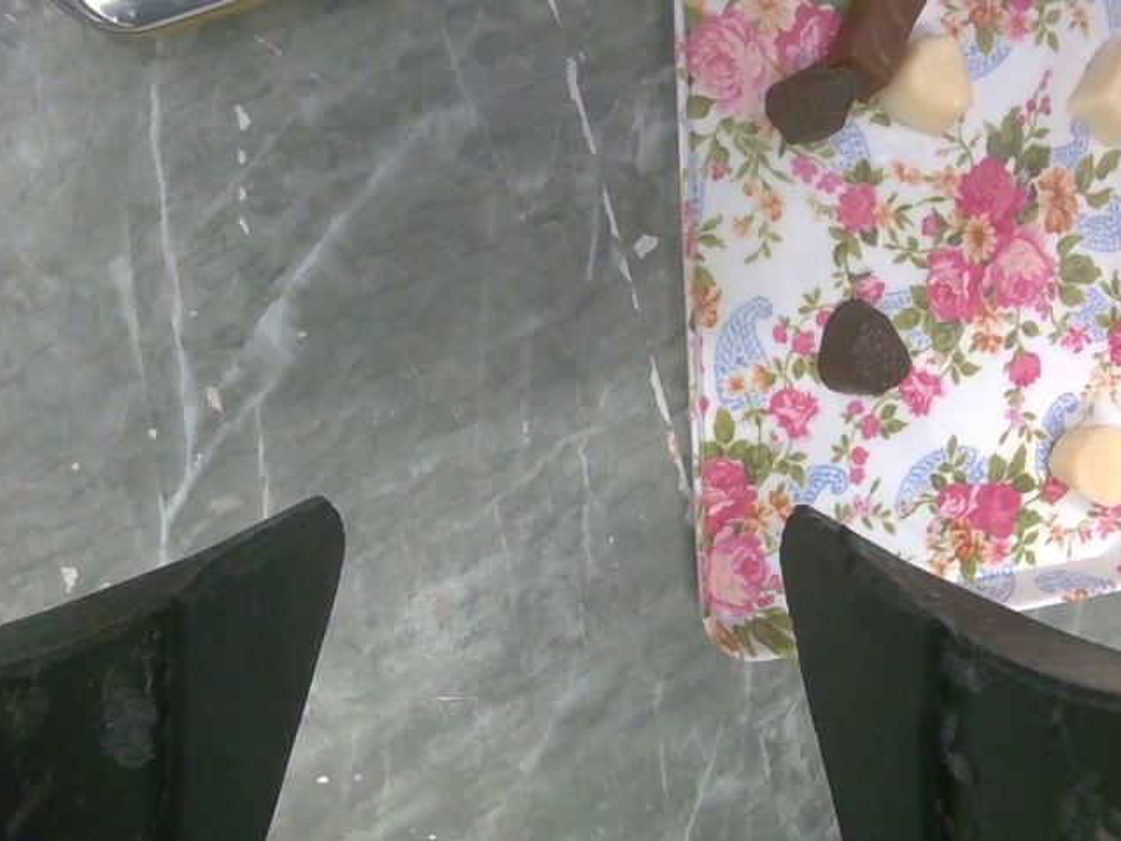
Input: Give the depth of the floral tray near column 1001, row 228 relative to the camera. Round it.
Output: roughly 11 in
Input: What's the range from the camera to the chocolate near column 860, row 354? Round it.
Output: roughly 10 in
Input: dist the floral tray near column 1001, row 228 to the chocolate near column 860, row 354? Round it.
Output: roughly 3 in
